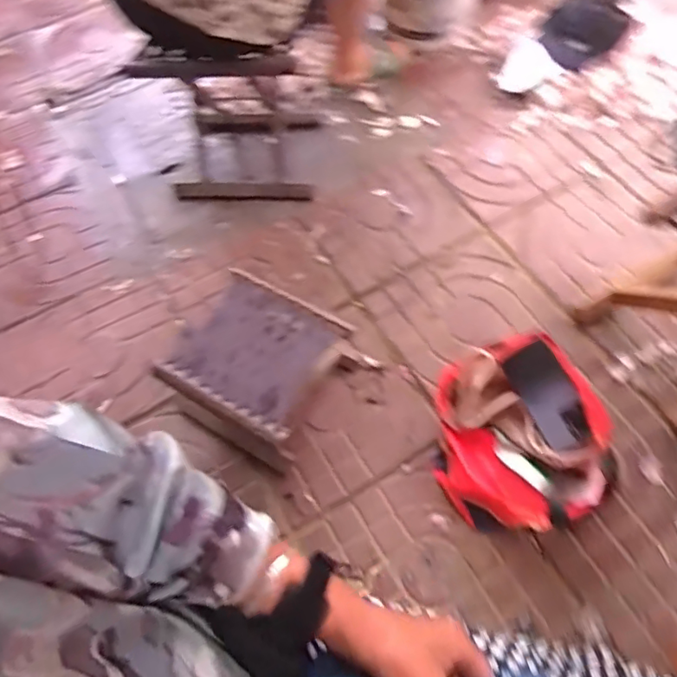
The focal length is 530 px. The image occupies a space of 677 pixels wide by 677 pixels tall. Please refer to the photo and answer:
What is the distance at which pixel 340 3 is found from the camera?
138.9 cm

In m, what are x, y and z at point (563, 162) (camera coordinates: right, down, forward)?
(0.507, -0.397, 1.184)

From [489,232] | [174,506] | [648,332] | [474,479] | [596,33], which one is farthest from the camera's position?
[596,33]

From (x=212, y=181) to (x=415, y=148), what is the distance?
47.2cm

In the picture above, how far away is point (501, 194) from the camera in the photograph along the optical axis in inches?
45.26

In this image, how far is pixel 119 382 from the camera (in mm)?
985

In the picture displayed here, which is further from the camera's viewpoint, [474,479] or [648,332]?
[648,332]

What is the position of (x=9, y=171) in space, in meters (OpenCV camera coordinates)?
(-0.786, -0.398, 1.253)

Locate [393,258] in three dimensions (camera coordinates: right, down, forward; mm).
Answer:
(114, -165, 1085)

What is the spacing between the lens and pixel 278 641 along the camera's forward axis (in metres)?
0.39

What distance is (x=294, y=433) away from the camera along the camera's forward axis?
92.5cm

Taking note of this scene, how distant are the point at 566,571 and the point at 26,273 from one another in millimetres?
1173

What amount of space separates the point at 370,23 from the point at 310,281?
0.81m

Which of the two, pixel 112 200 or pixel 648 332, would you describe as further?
pixel 112 200

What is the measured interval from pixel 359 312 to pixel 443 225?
269mm

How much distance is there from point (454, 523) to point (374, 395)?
251 mm

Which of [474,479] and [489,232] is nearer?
[474,479]

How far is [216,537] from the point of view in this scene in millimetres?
370

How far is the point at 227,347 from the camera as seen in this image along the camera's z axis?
0.83m

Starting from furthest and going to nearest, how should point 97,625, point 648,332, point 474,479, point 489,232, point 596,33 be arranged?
point 596,33, point 489,232, point 648,332, point 474,479, point 97,625

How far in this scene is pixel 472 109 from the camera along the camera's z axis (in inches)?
50.08

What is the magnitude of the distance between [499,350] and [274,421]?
14.55 inches

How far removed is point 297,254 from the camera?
109.0 centimetres
